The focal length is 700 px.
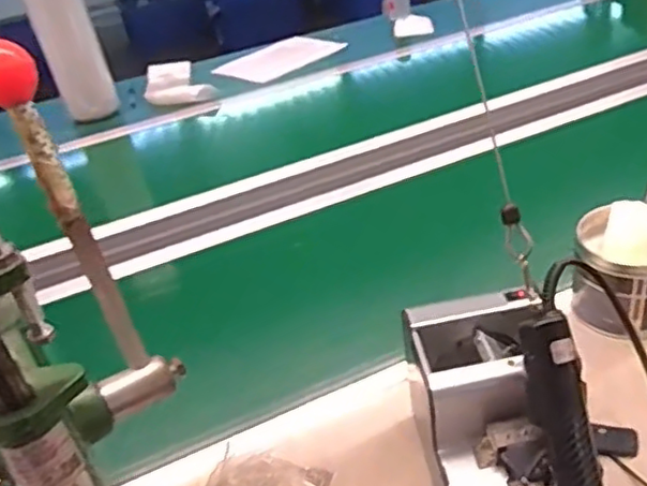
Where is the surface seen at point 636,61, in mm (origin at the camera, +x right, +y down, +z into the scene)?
(651, -369, 1422)

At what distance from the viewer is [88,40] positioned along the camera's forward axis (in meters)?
1.632

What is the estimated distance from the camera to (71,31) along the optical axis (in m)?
1.618

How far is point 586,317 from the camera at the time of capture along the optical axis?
0.769 meters

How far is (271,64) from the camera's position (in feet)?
6.309

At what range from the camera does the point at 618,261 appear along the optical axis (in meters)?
0.742

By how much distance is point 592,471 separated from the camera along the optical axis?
0.495m

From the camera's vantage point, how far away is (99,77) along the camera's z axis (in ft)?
5.430

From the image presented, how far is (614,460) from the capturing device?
622mm

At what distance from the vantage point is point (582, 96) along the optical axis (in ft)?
4.508

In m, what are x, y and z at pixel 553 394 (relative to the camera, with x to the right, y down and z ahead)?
(0.175, 0.115, 0.505)

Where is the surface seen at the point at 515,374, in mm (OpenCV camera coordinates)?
(155, 106, 538)
